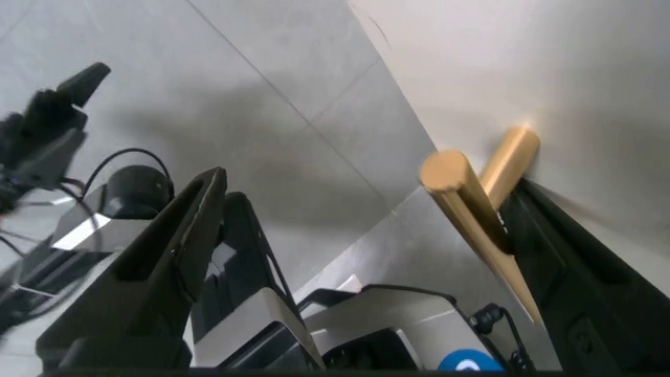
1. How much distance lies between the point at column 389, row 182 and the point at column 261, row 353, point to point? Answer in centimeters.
About 53.8 cm
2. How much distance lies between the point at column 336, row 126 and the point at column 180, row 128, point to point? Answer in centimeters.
About 28.1 cm
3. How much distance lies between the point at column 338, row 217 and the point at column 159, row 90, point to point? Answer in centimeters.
About 48.5 cm
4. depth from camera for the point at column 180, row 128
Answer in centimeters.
About 58.1 cm
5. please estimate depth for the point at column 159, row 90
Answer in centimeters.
About 53.0 cm
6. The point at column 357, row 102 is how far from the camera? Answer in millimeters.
About 638 mm
